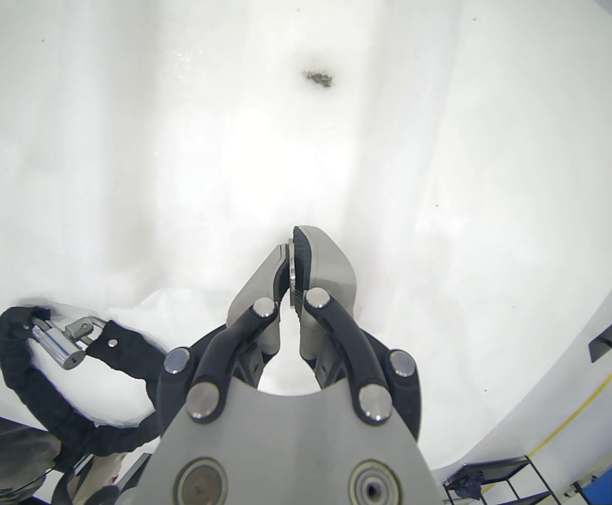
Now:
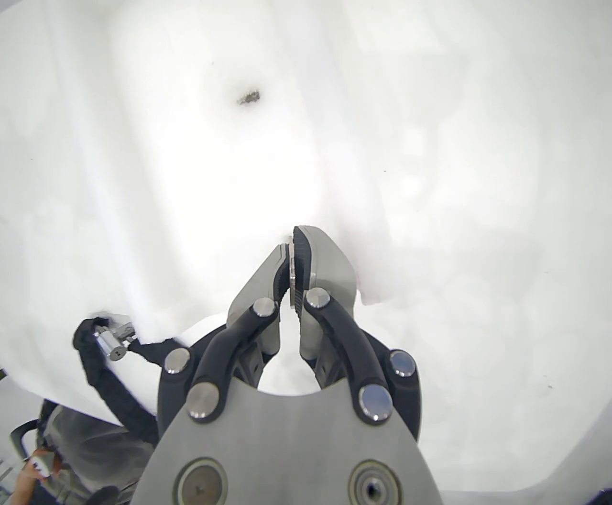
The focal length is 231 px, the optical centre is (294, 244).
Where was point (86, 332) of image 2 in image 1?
[15, 325]
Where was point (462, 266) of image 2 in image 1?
[462, 294]
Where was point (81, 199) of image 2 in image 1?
[41, 143]
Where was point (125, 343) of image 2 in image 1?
[81, 345]
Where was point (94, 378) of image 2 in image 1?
[18, 380]
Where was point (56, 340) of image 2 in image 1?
out of view
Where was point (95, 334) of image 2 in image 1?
[34, 329]
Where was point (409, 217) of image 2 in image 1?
[442, 249]
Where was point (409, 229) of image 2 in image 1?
[437, 258]
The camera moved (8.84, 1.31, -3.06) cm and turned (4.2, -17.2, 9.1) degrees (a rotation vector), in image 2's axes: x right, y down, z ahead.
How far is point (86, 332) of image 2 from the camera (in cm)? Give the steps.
Same point in image 1: (15, 325)
Lens distortion: too large to triangulate
Depth ≈ 27.2 cm
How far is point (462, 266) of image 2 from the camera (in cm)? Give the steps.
Same point in image 1: (462, 294)
Lens distortion: too large to triangulate
Depth ≈ 18.4 cm
